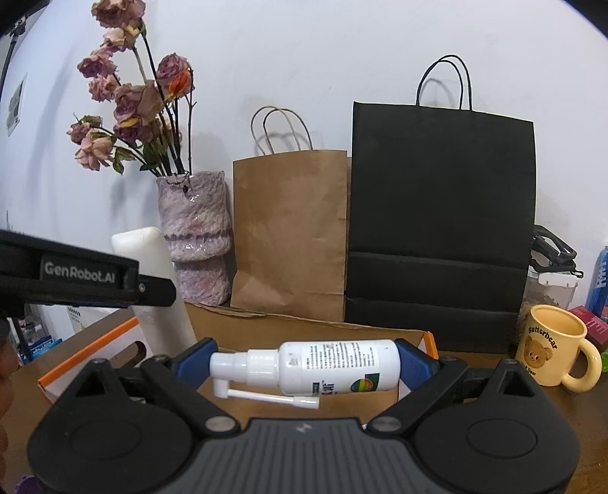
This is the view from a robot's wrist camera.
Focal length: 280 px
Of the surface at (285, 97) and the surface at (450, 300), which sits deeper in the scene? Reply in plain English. The surface at (285, 97) is the farther one.
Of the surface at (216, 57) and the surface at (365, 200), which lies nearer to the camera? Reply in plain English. The surface at (365, 200).
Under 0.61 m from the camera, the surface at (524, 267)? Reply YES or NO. YES
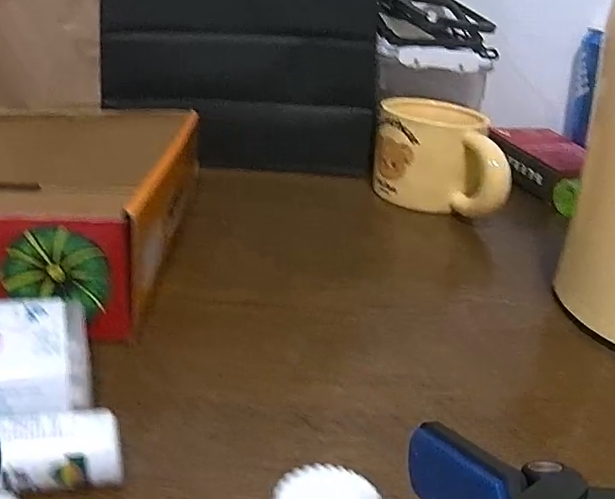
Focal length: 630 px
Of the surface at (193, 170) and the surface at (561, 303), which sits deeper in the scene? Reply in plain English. The surface at (193, 170) is the farther one.
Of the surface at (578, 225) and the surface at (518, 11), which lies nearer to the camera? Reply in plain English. The surface at (578, 225).
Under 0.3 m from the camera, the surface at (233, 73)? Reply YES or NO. NO
